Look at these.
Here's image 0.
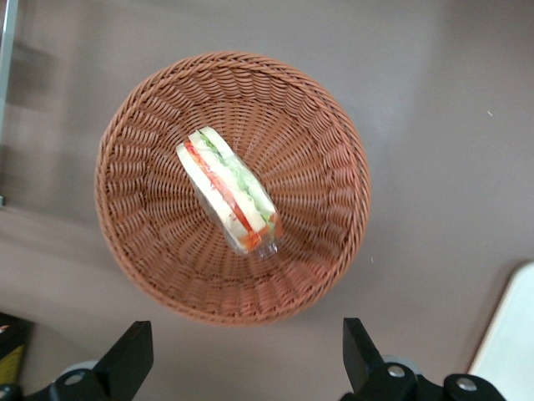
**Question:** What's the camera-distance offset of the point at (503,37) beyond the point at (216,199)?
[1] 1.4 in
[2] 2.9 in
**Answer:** [2] 2.9 in

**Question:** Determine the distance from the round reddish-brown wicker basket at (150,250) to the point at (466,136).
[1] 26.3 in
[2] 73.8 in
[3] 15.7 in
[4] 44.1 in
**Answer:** [3] 15.7 in

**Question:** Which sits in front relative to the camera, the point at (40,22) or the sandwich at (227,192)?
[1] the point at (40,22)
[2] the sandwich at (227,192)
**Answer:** [2] the sandwich at (227,192)

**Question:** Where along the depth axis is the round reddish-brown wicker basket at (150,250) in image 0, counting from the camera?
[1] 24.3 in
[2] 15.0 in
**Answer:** [2] 15.0 in

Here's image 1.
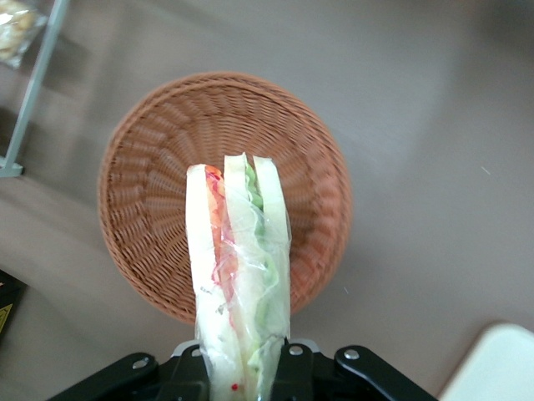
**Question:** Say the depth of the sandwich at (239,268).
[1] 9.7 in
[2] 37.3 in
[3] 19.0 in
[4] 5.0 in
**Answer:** [4] 5.0 in

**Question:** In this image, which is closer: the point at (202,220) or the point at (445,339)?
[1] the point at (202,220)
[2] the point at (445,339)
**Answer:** [1] the point at (202,220)

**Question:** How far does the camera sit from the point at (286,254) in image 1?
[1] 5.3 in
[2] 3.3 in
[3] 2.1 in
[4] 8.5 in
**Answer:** [1] 5.3 in

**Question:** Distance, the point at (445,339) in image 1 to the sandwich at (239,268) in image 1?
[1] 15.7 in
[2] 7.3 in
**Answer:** [1] 15.7 in

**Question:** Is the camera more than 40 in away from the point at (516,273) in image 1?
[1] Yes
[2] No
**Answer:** [2] No

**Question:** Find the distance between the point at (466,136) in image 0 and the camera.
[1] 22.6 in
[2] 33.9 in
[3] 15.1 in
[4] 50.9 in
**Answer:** [3] 15.1 in

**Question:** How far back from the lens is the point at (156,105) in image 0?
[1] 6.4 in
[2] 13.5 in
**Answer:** [2] 13.5 in

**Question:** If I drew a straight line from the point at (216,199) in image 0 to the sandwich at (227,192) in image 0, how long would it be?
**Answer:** 0.5 in

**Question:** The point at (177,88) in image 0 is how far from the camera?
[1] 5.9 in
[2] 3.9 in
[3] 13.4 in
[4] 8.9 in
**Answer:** [3] 13.4 in

